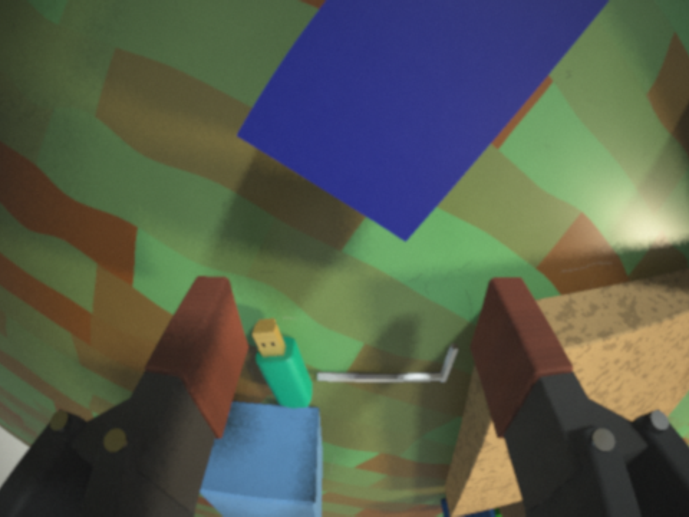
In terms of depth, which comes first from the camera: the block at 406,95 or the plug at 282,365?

the block

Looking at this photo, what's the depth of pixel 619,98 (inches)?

about 2.9 in

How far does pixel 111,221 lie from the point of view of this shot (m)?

about 0.099 m

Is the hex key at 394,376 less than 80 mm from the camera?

no

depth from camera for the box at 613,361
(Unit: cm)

about 9.9 cm

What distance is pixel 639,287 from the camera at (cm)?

about 10.7 cm

